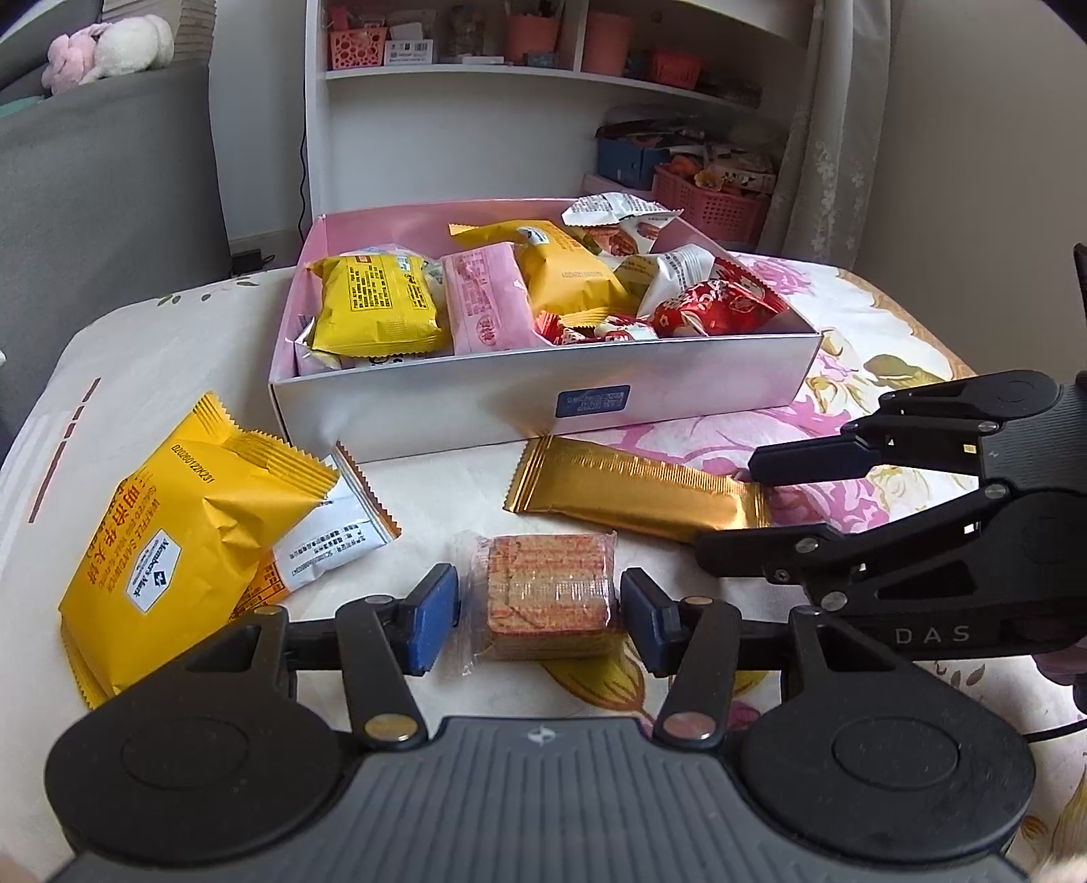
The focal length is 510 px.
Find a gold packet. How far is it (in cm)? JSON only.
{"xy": [579, 479], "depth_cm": 19.6}
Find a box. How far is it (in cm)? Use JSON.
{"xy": [398, 50], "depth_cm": 69.0}
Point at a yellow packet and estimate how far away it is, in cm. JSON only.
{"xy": [379, 308], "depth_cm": 20.8}
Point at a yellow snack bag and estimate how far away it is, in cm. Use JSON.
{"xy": [183, 538], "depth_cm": 11.5}
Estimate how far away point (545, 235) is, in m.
0.26
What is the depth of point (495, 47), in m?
0.78
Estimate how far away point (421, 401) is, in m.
0.18
